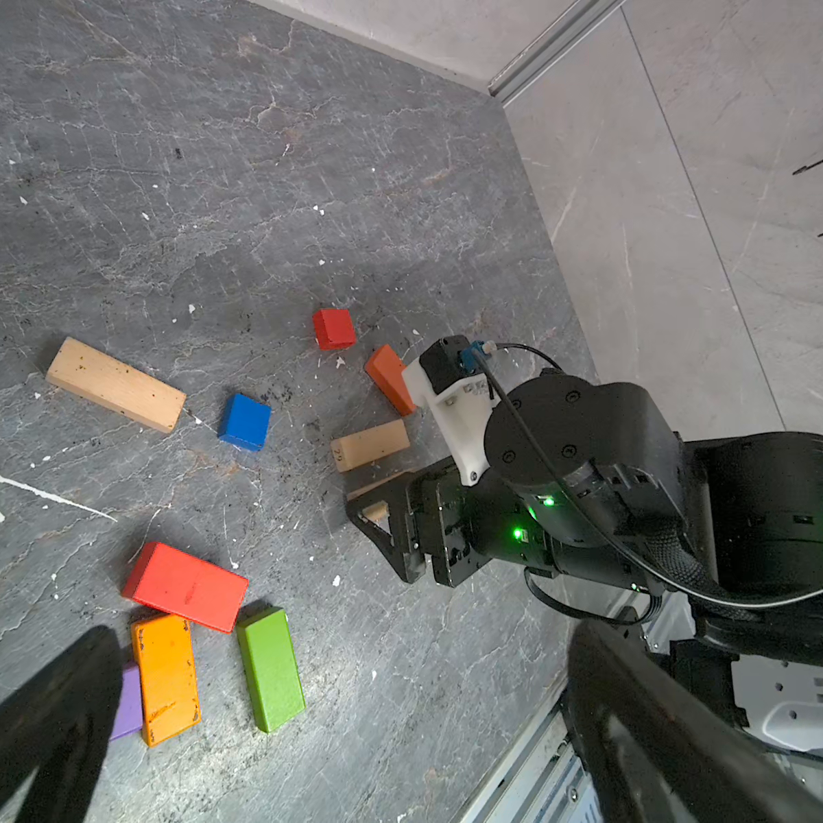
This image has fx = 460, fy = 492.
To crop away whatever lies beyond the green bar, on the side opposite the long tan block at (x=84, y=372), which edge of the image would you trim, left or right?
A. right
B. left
A

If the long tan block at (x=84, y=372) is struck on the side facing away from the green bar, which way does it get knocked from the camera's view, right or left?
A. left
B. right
B

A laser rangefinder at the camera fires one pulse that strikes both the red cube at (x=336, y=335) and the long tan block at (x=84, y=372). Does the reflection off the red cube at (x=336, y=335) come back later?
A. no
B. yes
B

